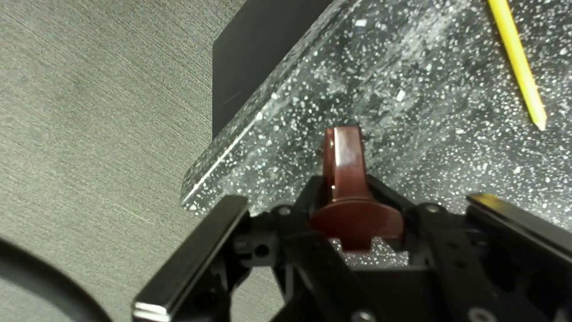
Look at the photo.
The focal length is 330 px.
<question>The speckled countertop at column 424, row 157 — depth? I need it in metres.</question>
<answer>0.208 m</answer>
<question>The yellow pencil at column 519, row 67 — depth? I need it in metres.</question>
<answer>0.185 m</answer>
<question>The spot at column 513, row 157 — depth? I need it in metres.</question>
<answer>0.220 m</answer>
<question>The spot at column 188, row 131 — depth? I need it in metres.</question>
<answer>1.062 m</answer>
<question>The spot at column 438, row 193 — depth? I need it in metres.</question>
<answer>0.223 m</answer>
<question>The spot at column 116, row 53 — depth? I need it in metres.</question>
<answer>0.929 m</answer>
